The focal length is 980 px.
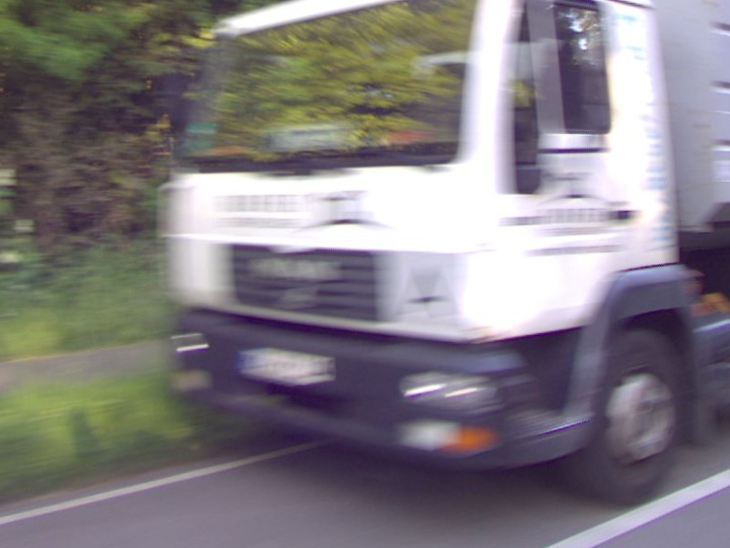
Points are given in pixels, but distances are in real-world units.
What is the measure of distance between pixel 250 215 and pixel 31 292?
5.71 meters

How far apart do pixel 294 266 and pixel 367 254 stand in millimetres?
521

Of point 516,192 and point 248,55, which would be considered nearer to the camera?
point 516,192

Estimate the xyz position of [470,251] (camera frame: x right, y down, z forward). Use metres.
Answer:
(0.41, -0.09, 3.91)

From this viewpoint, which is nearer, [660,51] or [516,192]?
[516,192]

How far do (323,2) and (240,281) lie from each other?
141 centimetres

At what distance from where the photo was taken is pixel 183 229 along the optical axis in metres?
5.27

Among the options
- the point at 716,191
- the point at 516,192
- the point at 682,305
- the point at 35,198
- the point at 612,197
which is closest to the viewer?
the point at 516,192

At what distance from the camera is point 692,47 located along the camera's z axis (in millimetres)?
5251

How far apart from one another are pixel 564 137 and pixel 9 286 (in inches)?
306

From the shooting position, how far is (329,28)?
4877mm

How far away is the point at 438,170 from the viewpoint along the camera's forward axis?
4002 mm

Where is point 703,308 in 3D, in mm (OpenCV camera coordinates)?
(2014, 180, 6057)

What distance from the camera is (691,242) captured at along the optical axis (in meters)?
6.08

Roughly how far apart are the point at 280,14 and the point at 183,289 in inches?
59.5

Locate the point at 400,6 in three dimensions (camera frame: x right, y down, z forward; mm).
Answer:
(165, -1194, 4461)

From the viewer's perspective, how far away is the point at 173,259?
206 inches

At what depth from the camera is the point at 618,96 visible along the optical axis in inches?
178

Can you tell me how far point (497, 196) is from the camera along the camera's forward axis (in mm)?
3960

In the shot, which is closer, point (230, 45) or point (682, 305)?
point (230, 45)

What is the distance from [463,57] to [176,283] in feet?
7.94

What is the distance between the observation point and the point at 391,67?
5.83m

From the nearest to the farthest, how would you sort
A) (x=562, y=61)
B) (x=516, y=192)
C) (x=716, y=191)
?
(x=516, y=192)
(x=562, y=61)
(x=716, y=191)
